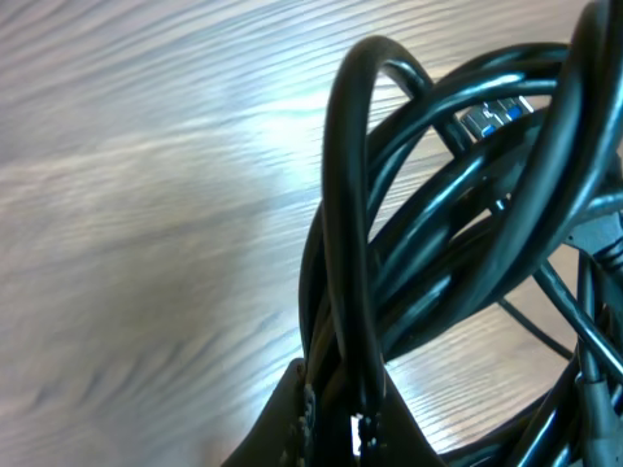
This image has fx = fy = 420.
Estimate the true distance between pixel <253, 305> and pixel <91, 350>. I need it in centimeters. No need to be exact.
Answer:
around 12 cm
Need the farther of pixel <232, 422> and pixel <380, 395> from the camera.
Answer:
pixel <232, 422>
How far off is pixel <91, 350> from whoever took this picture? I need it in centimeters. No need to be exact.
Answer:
around 33 cm
